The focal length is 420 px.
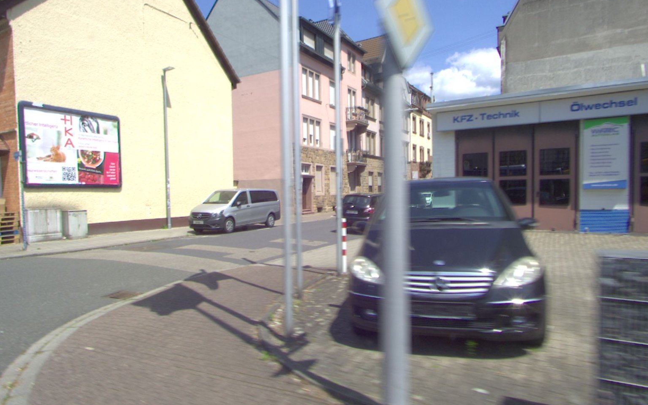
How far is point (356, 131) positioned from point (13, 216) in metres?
28.5

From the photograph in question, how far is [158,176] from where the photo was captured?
734 inches

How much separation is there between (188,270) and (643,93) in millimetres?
12565

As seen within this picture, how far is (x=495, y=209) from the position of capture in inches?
236

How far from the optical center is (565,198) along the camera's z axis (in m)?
12.8

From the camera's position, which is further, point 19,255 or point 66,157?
point 66,157

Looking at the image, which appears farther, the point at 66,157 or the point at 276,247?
the point at 66,157

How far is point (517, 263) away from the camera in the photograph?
3.62m

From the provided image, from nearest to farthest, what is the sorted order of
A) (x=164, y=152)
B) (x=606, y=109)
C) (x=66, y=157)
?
(x=606, y=109), (x=66, y=157), (x=164, y=152)

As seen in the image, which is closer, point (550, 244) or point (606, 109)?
point (550, 244)

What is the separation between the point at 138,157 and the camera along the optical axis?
17677mm

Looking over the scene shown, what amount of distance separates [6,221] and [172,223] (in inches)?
269

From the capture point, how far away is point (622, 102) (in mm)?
11895

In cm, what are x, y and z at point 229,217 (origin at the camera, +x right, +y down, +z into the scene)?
(-414, 62, 1777)

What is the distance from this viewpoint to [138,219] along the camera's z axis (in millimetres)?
17640

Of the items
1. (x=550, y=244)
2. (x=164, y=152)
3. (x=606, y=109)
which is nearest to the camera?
(x=550, y=244)

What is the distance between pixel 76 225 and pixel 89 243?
140 cm

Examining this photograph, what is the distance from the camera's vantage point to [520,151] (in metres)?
13.3

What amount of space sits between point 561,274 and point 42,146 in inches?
621

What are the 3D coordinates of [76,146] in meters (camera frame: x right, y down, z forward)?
(-9.36, -2.05, 15.12)

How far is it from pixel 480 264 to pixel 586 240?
959 cm

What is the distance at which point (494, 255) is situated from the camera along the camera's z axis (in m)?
3.72

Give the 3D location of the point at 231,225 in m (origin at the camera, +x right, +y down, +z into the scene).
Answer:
(-3.98, 0.94, 17.56)
